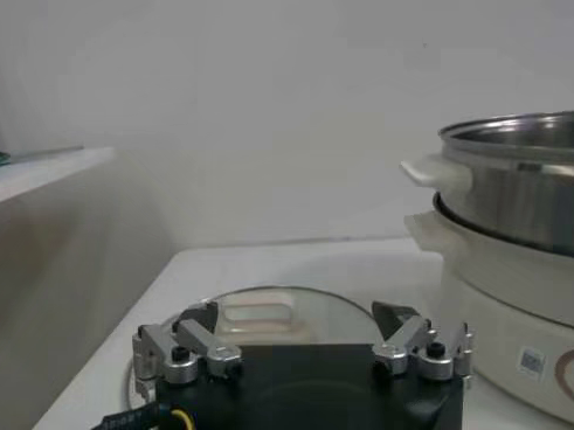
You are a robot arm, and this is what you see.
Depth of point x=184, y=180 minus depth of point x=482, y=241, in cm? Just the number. 38.8
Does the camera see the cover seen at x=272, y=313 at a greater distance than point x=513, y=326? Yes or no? yes
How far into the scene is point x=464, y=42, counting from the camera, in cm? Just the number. 61.1
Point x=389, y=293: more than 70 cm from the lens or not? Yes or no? no
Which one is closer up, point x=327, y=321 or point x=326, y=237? point x=327, y=321
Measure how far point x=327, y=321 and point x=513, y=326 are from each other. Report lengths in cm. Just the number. 20.8
